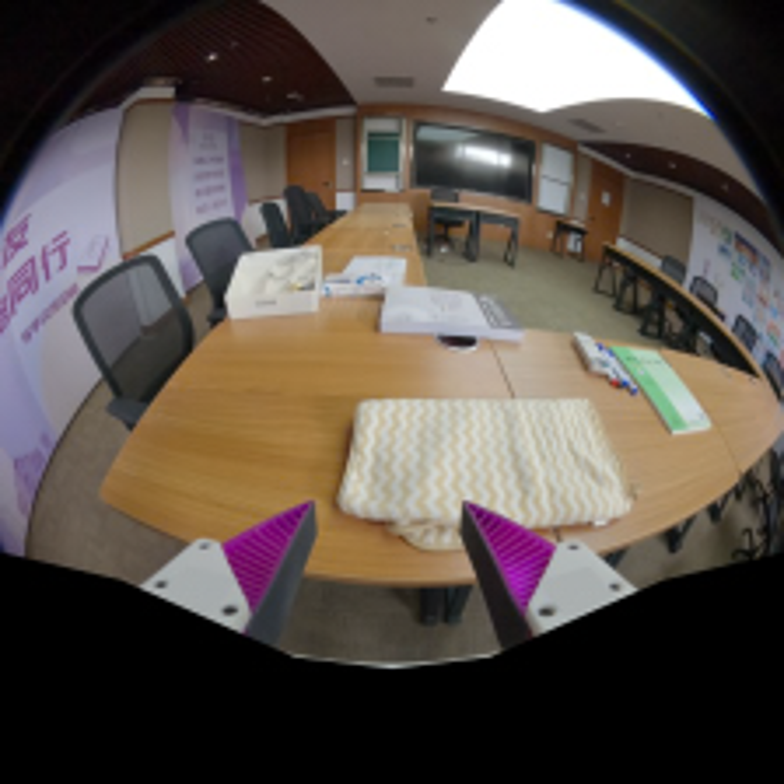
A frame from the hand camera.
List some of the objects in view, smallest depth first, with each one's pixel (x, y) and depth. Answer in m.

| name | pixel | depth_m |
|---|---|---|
| folded striped towel | [414, 463] | 0.314 |
| white storage box | [274, 281] | 0.638 |
| black mesh chair | [215, 246] | 1.206 |
| black mesh chair | [274, 222] | 1.707 |
| black mesh chair | [302, 222] | 2.271 |
| black mesh chair | [316, 204] | 2.828 |
| whiteboard | [558, 166] | 4.013 |
| wooden door | [309, 145] | 4.068 |
| black mesh chair | [446, 225] | 4.136 |
| large black screen | [467, 159] | 4.189 |
| whiteboard | [554, 197] | 4.486 |
| wooden door | [603, 215] | 4.543 |

